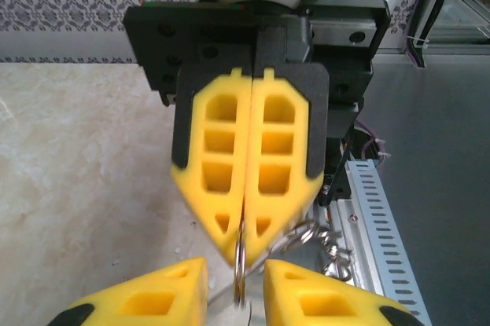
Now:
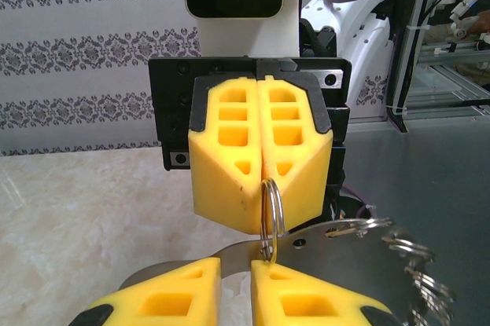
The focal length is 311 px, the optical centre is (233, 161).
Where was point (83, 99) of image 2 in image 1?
[73, 1]
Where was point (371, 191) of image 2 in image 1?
[381, 125]
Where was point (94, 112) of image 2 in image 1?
[86, 19]
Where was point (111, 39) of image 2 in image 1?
out of view
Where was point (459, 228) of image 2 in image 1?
[465, 169]
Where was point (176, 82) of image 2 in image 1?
moved
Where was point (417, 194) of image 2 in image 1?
[427, 132]
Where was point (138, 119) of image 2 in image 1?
hidden
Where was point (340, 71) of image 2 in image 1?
moved
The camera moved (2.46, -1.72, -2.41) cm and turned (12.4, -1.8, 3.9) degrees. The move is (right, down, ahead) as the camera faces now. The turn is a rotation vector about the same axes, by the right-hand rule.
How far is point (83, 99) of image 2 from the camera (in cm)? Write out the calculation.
Same point in image 1: (73, 1)
Lens distortion: small
With the camera's turn undone = (73, 1) rotated by (-12.4, 1.8, -3.9) degrees = (89, 90)
Shift in y = 90 − 99 = -9 px, too small to triangulate
Depth ≈ 73.0 cm
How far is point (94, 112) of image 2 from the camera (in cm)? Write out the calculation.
Same point in image 1: (86, 19)
Lens distortion: small
With the camera's turn undone = (86, 19) rotated by (-12.4, 1.8, -3.9) degrees = (101, 104)
Shift in y = 104 − 112 = -8 px, too small to triangulate
Depth ≈ 74.9 cm
